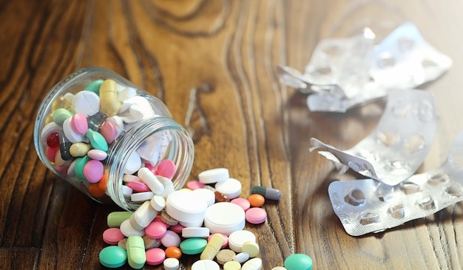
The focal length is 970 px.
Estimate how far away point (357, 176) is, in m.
0.502
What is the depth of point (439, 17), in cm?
61.9
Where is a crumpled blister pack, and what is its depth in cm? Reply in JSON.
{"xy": [365, 68], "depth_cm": 55.9}
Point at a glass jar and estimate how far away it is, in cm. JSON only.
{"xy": [109, 135], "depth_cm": 46.6}
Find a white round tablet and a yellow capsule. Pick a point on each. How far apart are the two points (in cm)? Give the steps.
White round tablet: pixel (224, 218), depth ≈ 47.4 cm
Yellow capsule: pixel (212, 247), depth ≈ 45.9 cm
Gap across the image ≈ 1.4 cm
Depth gap = 47.4 − 45.9 = 1.5 cm
Total distance = √(gap across the image² + depth gap²) = √(1.4² + 1.5²) = 2.1 cm
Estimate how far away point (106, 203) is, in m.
0.489
